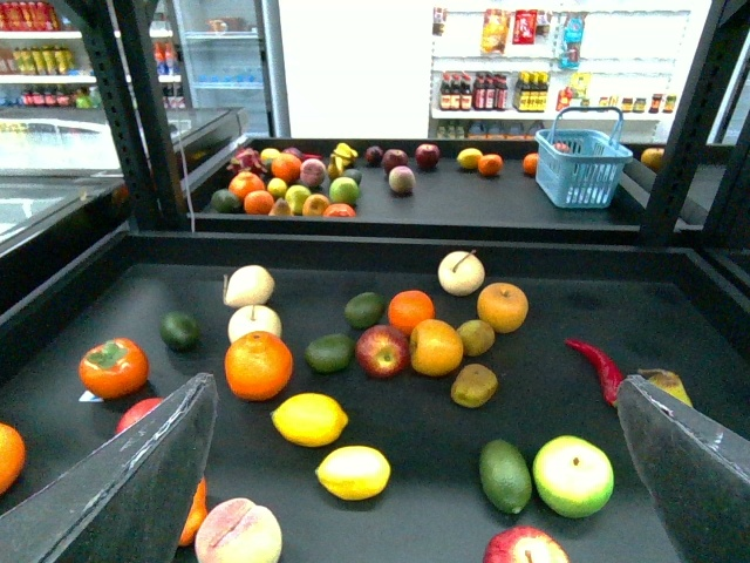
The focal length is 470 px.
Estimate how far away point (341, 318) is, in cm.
85.6
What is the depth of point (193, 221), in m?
1.067
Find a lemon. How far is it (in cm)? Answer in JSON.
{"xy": [353, 472], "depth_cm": 53.0}
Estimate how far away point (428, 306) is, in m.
0.783
